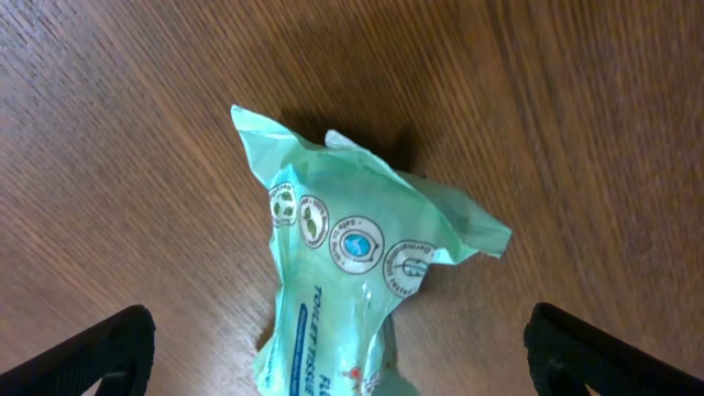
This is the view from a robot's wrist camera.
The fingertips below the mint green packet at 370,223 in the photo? Yes.
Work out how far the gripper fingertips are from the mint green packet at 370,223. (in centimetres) Looks like 2.9 cm.
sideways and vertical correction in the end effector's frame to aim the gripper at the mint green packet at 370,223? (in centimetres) It's 0.5 cm right and 2.7 cm up in the gripper's frame.
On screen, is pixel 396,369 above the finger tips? No.
